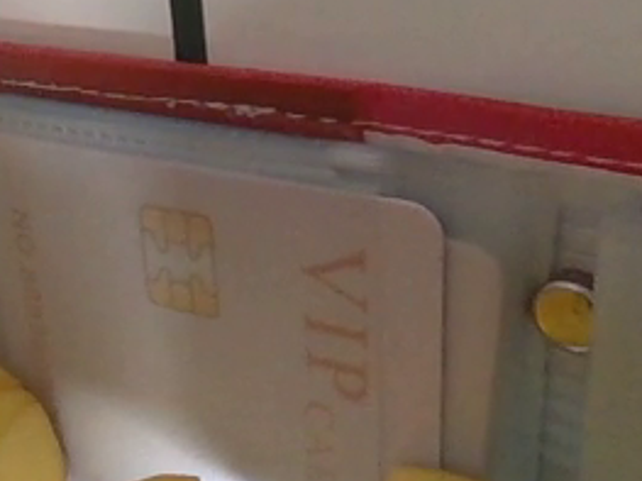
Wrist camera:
less depth (the brass snap located at [562, 308] vs pixel [240, 433]) = the brass snap located at [562, 308]
the brass snap located at [562, 308] to pixel [316, 369] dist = 2.5 cm
sensor-to-pixel [452, 296] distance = 8.3 cm
measured depth of pixel [379, 357] = 8.8 cm
estimated depth of pixel [626, 462] = 8.1 cm
